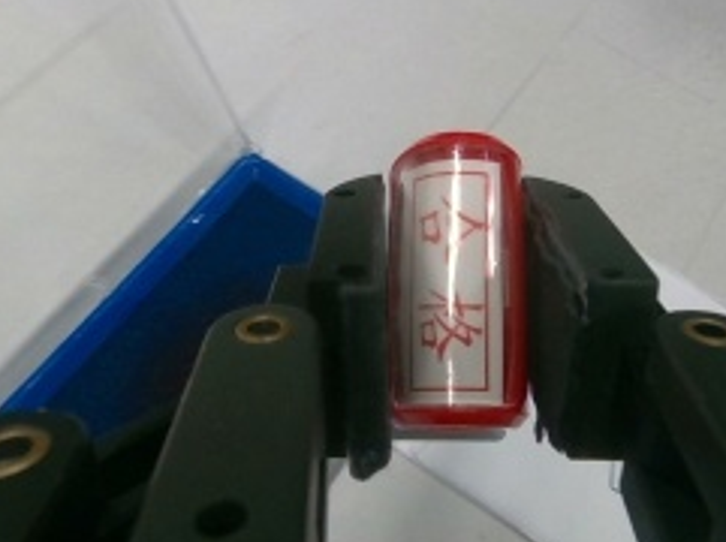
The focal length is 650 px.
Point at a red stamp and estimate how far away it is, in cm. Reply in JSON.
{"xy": [456, 299], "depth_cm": 10.1}
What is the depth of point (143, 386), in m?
0.19
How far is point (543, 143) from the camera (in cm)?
25.8
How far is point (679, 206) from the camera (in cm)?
25.2
